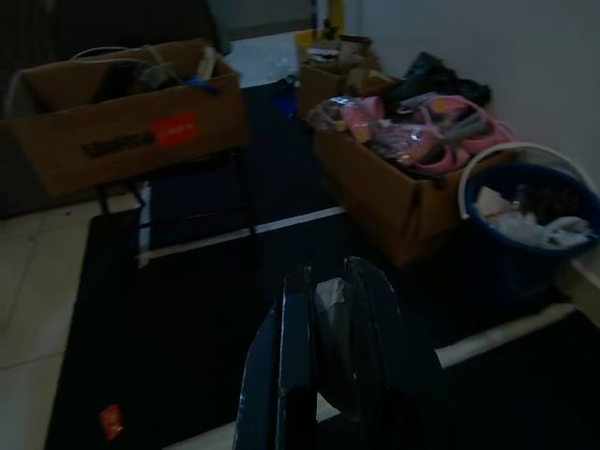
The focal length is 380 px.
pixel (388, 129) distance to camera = 105cm
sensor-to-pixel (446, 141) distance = 94cm
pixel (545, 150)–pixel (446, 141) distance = 22cm
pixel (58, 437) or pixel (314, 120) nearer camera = pixel (58, 437)
